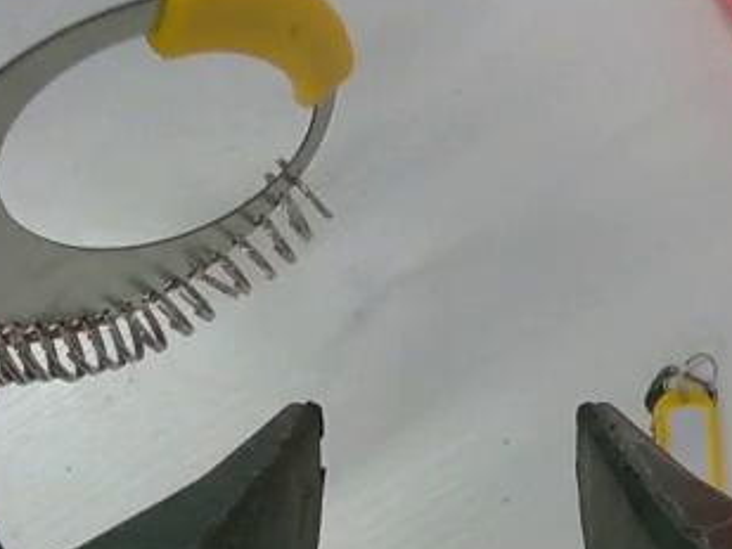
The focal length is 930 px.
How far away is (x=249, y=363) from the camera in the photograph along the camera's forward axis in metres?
0.338

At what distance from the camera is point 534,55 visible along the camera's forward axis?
13.62 inches

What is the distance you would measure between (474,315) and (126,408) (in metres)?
0.129

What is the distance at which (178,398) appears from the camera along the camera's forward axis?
0.338 metres

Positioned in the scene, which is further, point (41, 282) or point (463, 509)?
point (463, 509)

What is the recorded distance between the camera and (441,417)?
0.329 m

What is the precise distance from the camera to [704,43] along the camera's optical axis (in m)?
0.341

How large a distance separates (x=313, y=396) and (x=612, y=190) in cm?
13.3

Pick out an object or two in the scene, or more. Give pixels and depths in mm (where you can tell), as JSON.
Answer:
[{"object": "yellow-tagged key", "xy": [690, 429], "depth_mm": 320}, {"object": "keyring", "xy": [254, 8]}]

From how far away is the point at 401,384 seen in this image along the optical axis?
1.090ft

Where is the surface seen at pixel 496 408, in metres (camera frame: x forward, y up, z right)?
(0.328, -0.048, 0.047)

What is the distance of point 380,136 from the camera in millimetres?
346

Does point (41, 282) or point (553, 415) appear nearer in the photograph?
point (41, 282)

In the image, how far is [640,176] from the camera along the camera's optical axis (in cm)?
33.6

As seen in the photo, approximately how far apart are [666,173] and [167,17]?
233 mm

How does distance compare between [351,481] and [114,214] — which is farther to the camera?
[114,214]

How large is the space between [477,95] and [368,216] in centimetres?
6.1

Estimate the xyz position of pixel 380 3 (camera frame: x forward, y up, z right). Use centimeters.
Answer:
(35.4, 10.2, 0.6)
